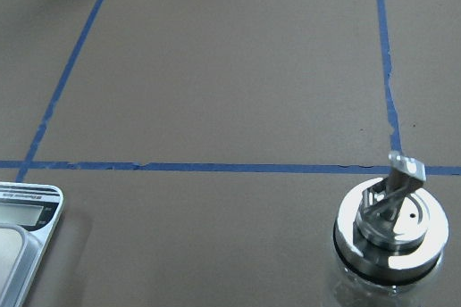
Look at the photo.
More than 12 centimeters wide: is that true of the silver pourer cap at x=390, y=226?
no
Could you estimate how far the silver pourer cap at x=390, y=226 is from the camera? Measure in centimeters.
approximately 18.7 centimeters
